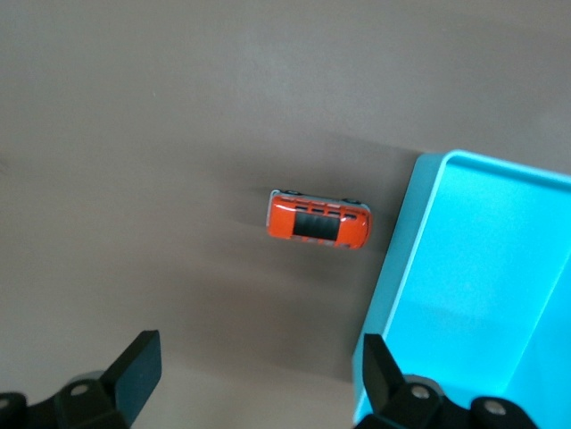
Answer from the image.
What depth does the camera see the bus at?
Around 36.9 centimeters
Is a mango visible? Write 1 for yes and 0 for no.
0
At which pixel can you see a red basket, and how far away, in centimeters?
Red basket not found
